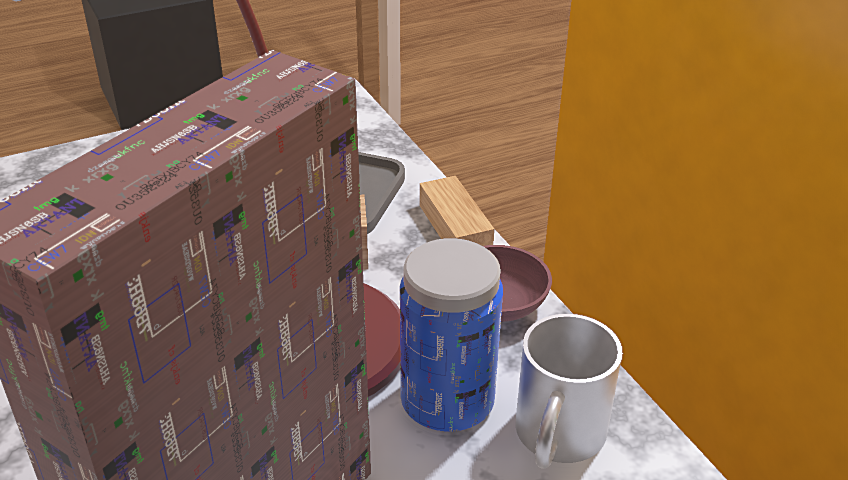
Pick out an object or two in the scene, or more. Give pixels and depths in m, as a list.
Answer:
- mug (566, 398): 0.655 m
- block (454, 211): 0.896 m

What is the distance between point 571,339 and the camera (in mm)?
711

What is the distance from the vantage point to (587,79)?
1.275 m

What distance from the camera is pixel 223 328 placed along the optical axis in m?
0.474

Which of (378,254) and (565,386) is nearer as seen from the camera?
(565,386)

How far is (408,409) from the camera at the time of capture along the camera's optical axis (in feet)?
2.360

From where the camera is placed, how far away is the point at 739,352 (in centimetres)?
114.1

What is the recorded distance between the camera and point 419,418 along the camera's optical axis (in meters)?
0.713

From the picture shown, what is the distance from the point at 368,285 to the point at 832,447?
56.7cm

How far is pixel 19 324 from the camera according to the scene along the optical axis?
1.291ft

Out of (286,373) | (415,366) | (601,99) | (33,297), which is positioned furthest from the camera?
(601,99)

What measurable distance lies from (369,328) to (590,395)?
205mm

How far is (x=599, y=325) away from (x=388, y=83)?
201.8cm

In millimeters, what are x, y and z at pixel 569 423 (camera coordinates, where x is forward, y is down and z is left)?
(670, 128, -102)

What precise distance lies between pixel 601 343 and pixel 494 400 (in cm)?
9.6

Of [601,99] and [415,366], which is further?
[601,99]

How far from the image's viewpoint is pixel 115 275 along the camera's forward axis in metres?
0.397

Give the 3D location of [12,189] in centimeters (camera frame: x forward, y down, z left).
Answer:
(96.5, -5.1, 41.4)
